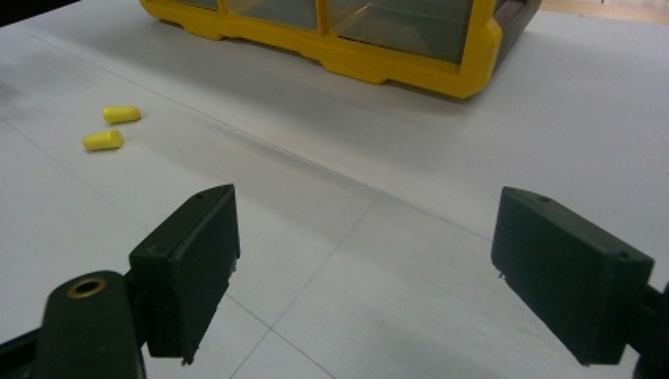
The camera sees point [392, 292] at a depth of 157 millimetres.
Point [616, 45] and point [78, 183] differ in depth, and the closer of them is point [78, 183].
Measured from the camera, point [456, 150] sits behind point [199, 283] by 143 millimetres.
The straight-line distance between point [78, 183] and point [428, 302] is 230 millimetres.
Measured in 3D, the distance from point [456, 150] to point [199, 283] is 184 millimetres.
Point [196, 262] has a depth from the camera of 72 millimetres.
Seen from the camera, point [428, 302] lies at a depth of 153 millimetres.
